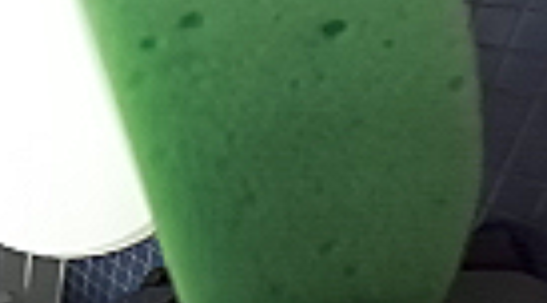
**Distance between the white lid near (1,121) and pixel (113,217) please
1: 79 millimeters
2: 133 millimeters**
2

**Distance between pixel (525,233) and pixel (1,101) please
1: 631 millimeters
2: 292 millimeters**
1

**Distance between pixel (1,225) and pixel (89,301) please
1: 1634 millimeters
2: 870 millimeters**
2

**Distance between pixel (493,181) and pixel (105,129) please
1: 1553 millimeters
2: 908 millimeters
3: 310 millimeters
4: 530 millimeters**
4

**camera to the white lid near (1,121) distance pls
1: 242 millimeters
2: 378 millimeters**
1

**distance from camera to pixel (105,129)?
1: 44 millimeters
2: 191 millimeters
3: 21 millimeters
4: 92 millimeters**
2

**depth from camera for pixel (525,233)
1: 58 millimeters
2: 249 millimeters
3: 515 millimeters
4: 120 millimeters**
3

